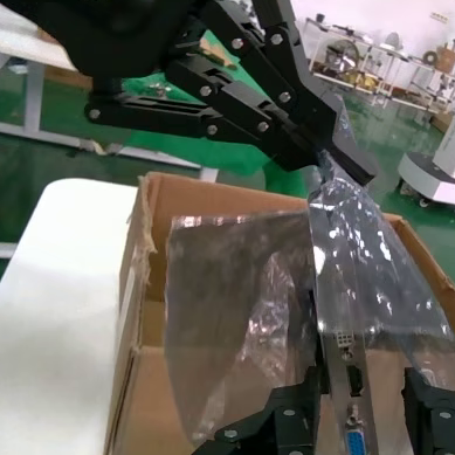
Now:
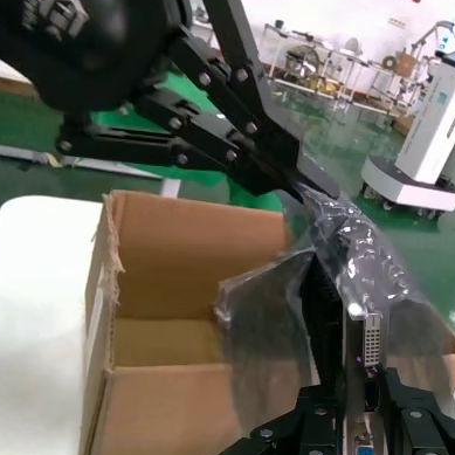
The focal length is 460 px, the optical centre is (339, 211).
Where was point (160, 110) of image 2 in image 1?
[191, 77]
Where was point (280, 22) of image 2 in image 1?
[321, 16]
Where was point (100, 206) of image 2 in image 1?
[136, 189]
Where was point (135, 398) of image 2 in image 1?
[160, 378]
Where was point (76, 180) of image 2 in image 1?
[119, 167]
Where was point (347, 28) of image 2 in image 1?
[388, 23]
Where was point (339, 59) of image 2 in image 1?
[379, 53]
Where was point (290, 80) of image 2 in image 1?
[329, 74]
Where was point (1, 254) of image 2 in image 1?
[43, 232]
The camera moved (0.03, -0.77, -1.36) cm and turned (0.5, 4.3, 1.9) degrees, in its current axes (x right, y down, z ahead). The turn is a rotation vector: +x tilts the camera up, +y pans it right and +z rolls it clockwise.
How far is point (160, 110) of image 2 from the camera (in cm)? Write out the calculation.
In image 1: (191, 77)
Lens distortion: small
Corrected for the turn = (191, 77) rotated by (-0.5, -4.3, -1.9) degrees = (148, 83)
Shift in y = 83 − 110 = -27 px
Pixels from centre = 83 − 211 = -128 px
Depth = (focal length × move down − pixels from centre × move ahead) / shift = (460 × (-0.77) − (-128) × (-1.36)) / (-27) = (-354.2 − 174.08) / (-27) = -528.28 / (-27) = 19.6 cm
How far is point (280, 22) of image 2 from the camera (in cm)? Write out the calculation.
In image 1: (321, 16)
Lens distortion: small
Corrected for the turn = (321, 16) rotated by (-0.5, -4.3, -1.9) degrees = (280, 21)
Shift in y = 21 − 22 = -1 px, too small to triangulate
Depth by eye ≈ 557.3 cm
